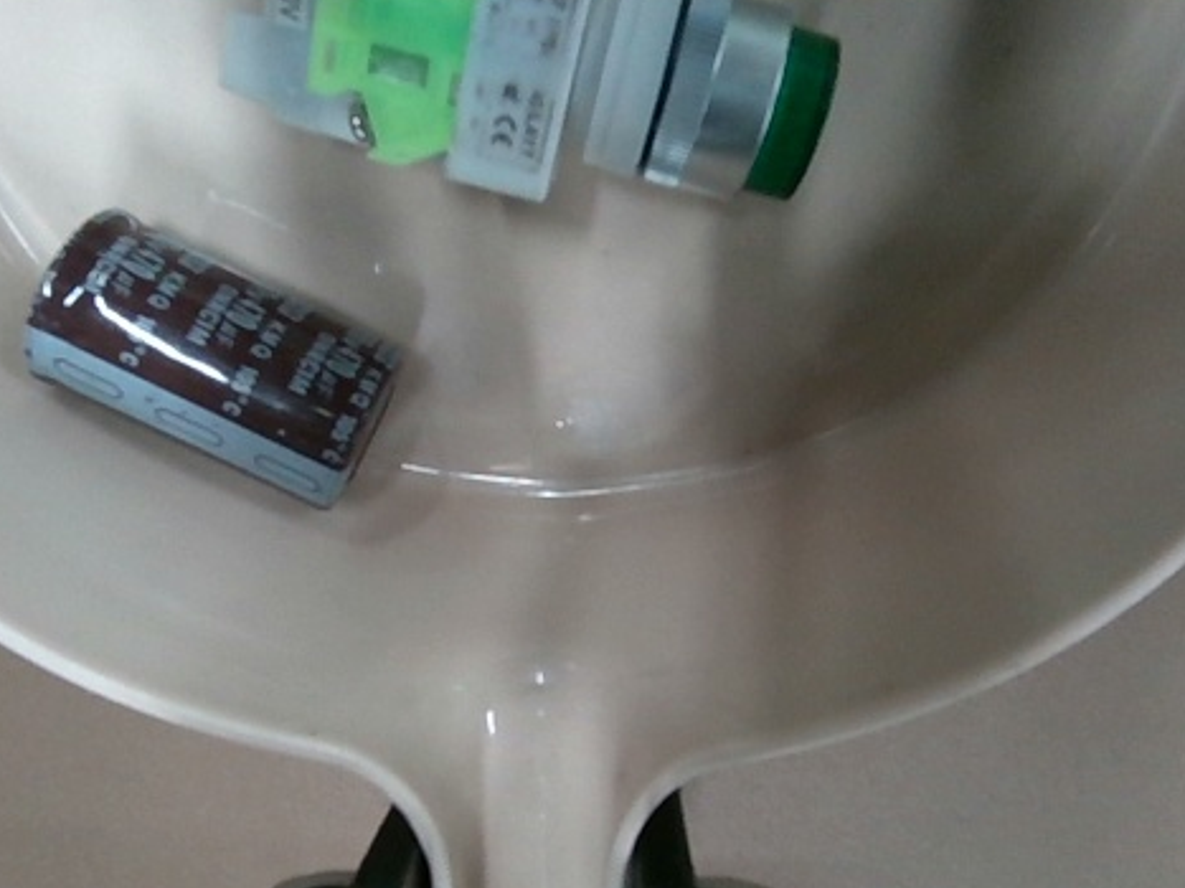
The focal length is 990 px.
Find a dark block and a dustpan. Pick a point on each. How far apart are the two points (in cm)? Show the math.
Dark block: pixel (211, 359), depth ~ 16.4 cm
Dustpan: pixel (869, 513), depth ~ 16.6 cm
Gap in the image plane ~ 11.3 cm
Depth gap = 16.6 - 16.4 = 0.2 cm
Total distance = sqrt(gap in the image plane**2 + depth gap**2) = sqrt(11.3**2 + 0.2**2) = 11.3 cm
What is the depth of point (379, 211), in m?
0.171
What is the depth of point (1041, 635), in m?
0.131
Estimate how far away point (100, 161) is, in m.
0.165
